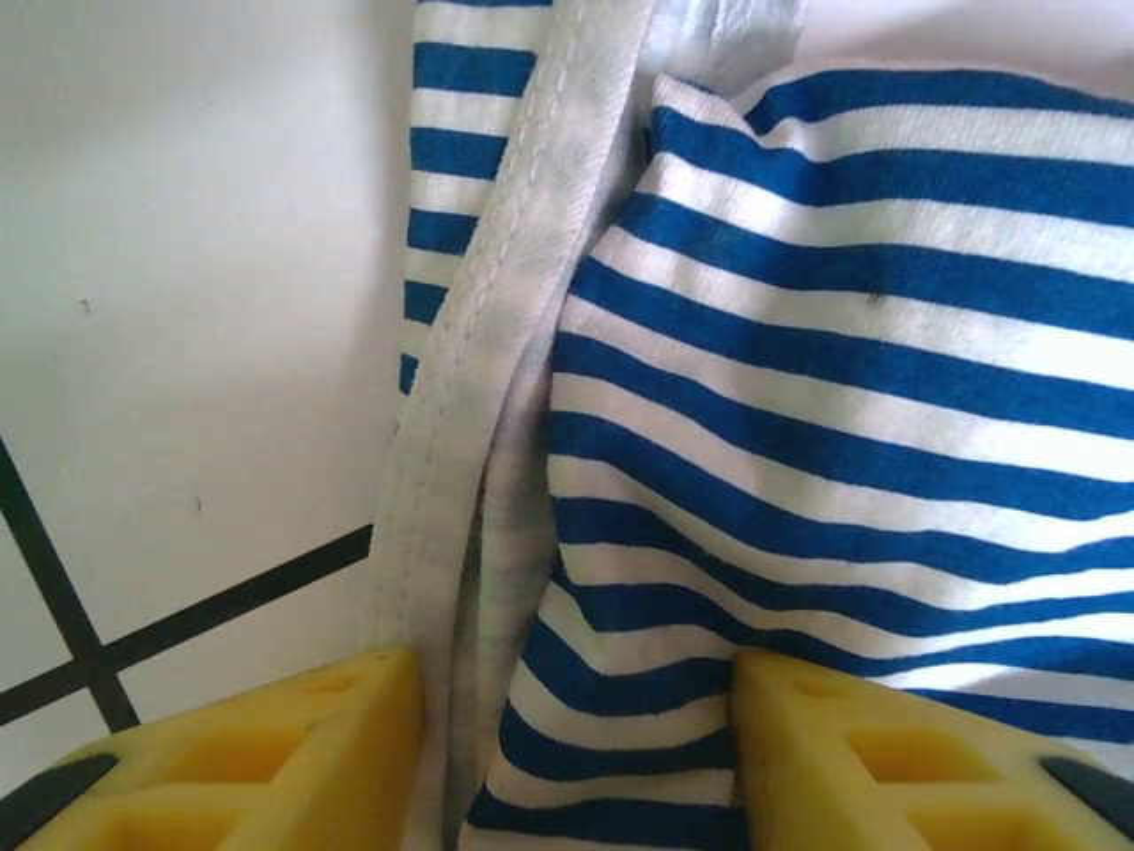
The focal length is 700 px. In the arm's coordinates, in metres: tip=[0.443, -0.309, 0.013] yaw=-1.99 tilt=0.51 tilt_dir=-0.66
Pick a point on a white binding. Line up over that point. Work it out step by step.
White binding: at (463, 442)
Spot straight below the gripper: (574, 685)
Gap right in the picture ≈ -0.014 m
Gap up in the picture ≈ 0.032 m
Picture right, in the arm's axes = (cos(yaw), sin(yaw)) = (cos(-1.99), sin(-1.99)) = (-0.407, -0.913)
Picture up, in the arm's axes = (-sin(yaw), cos(yaw)) = (0.913, -0.407)
Move = gap right · picture right + gap up · picture up = -0.014 · (-0.407, -0.913) + 0.032 · (0.913, -0.407) = (0.035, 0.000) m
New position = tip + move = (0.443, -0.309) + (0.035, 0.000) = (0.478, -0.309) m
Distance to move = √(0.035² + 0.000²) = 0.035 m
Lined up before moving (within 0.02 m)? 0.035 ≥ 0.02, so no
